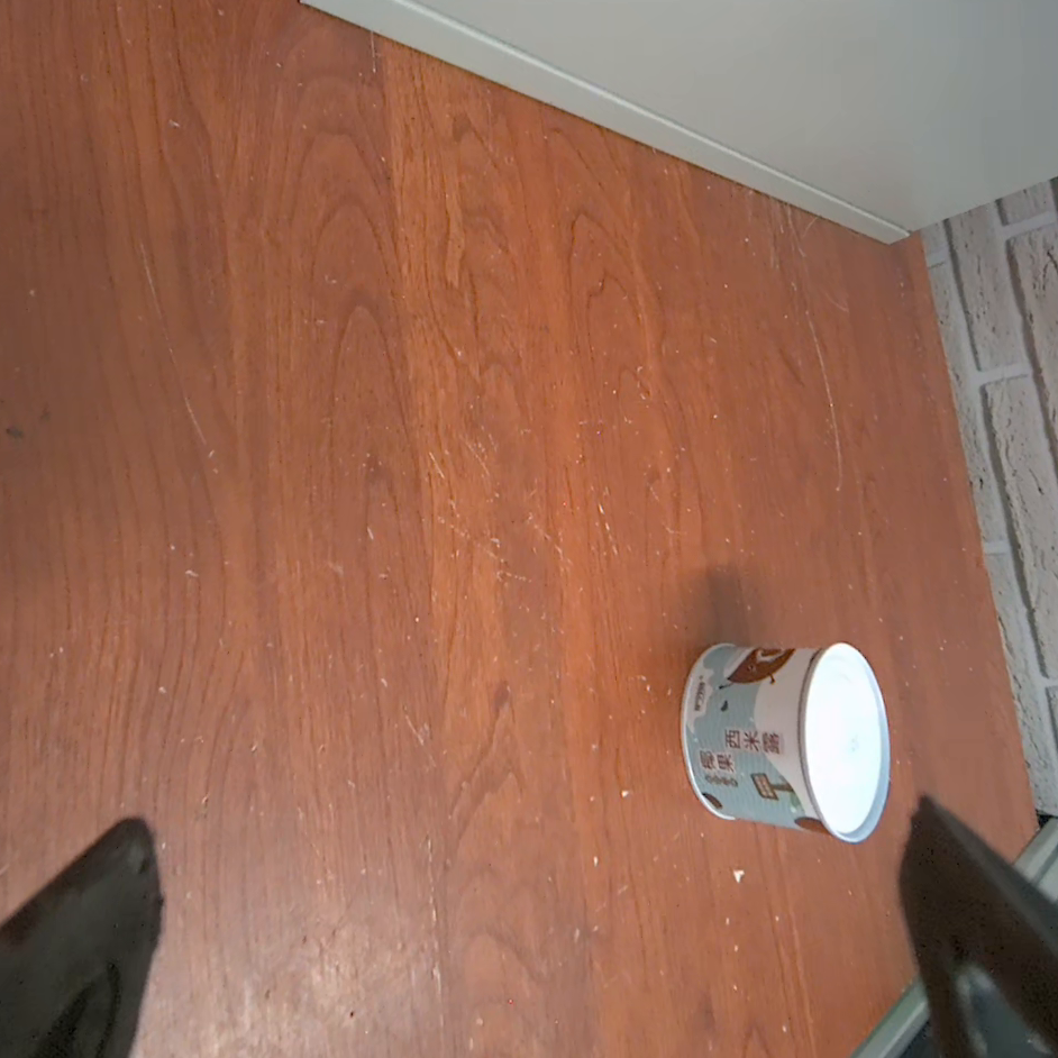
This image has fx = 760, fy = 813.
the cream-lidded can length estimate (cm):
9.4
